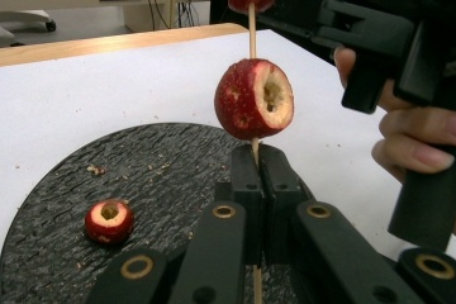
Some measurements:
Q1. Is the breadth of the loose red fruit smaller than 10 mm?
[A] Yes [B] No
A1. B

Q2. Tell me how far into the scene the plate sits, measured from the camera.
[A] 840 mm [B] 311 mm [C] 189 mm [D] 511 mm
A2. C

